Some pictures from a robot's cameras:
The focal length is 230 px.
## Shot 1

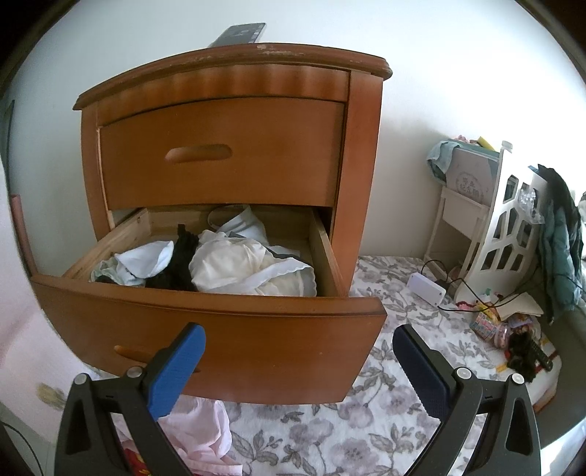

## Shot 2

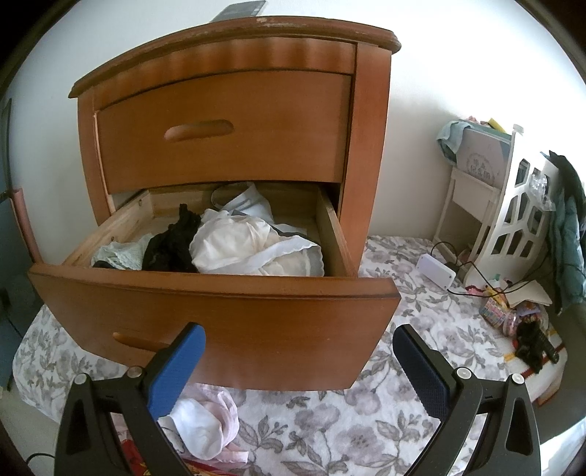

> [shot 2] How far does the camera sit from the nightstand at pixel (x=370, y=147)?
24.8 centimetres
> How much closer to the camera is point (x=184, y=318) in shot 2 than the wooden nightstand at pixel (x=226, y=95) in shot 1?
8.5 centimetres
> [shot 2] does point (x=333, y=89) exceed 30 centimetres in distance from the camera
no
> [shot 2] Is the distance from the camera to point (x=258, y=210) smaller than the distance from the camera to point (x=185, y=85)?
no
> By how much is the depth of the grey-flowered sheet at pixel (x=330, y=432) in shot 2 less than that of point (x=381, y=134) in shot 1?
32.5 centimetres
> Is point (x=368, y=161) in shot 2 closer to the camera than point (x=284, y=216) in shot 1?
yes
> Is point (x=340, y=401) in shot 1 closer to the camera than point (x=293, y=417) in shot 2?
yes
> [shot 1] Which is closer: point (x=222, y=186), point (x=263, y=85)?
point (x=263, y=85)
